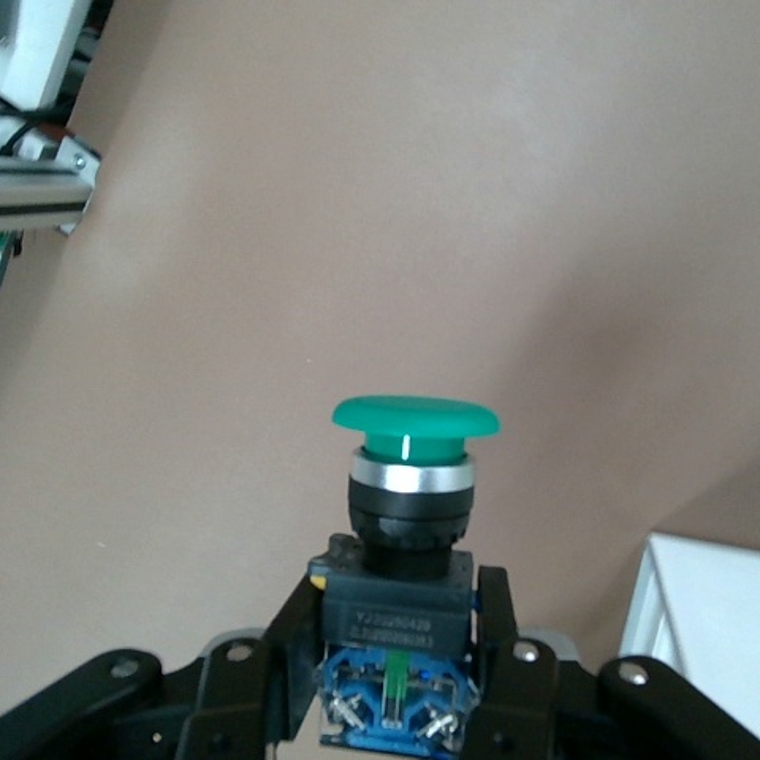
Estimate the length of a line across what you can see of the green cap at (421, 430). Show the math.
Real size ≈ 3.1 cm
Edges: (363, 430), (497, 430)
Size in pixels = 497 − 363 = 134 px
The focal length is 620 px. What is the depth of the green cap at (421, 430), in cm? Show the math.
Distance = focal length × real size / size in pixels = 620 × 3.1 / 134 = 14.3 cm
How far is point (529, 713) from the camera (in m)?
0.09
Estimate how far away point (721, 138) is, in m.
0.43
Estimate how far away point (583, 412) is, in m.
0.51
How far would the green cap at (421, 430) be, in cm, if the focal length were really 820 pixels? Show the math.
Distance = focal length × real size / size in pixels = 820 × 3.1 / 134 = 19.0 cm
